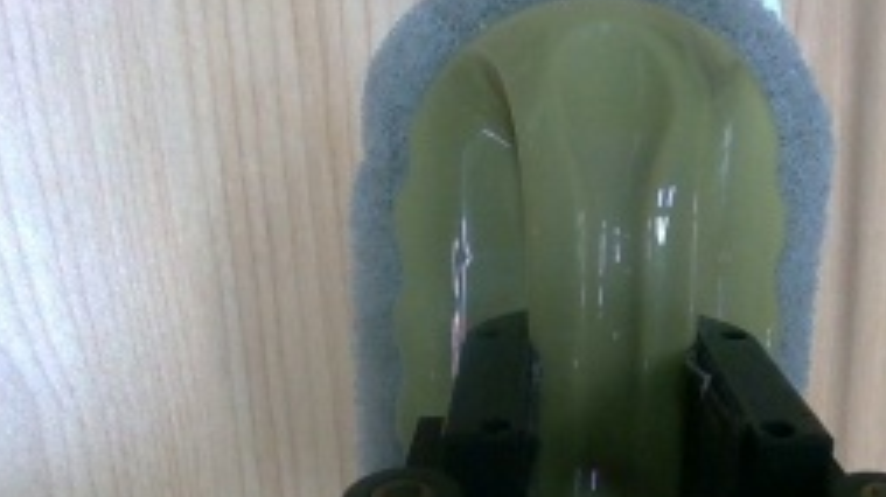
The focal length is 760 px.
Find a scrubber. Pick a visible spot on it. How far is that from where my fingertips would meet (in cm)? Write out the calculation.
Where the fingertips would meet: at (587, 390), depth ≈ 11.2 cm
Scrubber: at (593, 183), depth ≈ 9.2 cm
Forward = object depth - fingertip depth = 9.2 - 11.2 = -2.0 cm
Right of the fingertips ≈ -0.1 cm
Down from the fingertips ≈ -2.6 cm
Total distance = √(forward² + right² + down²) = √((-2.0)² + (-0.1)² + (-2.6)²) = 3.3 cm
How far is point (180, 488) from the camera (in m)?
0.182
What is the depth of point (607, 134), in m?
0.092
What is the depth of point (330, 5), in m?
0.175
